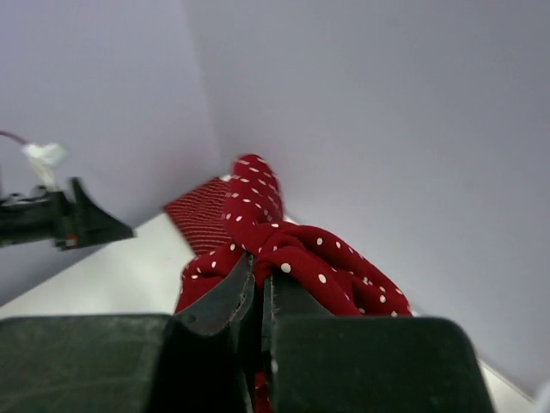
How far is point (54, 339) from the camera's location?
0.104 feet

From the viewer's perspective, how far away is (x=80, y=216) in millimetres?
461

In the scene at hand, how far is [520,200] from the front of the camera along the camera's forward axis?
40.3 centimetres

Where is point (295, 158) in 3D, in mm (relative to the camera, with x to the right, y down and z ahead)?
(34, -99, 707)

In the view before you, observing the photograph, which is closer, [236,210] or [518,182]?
[236,210]

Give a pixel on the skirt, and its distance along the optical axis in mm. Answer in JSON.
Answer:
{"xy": [292, 249], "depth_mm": 112}

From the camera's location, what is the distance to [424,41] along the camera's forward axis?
39.7 cm

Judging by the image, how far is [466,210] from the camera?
0.466 meters

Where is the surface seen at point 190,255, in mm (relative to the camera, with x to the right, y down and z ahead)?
(-209, 117, 797)

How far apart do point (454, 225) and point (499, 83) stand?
209mm

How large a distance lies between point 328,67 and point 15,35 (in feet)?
1.728

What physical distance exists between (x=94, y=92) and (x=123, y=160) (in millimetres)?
171

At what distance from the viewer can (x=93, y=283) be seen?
0.752 metres

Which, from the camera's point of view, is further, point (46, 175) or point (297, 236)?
point (46, 175)

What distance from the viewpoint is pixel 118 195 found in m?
0.842

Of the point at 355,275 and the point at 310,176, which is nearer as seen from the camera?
the point at 355,275

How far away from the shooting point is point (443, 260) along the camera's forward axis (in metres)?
0.541

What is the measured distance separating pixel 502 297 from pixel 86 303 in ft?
2.554
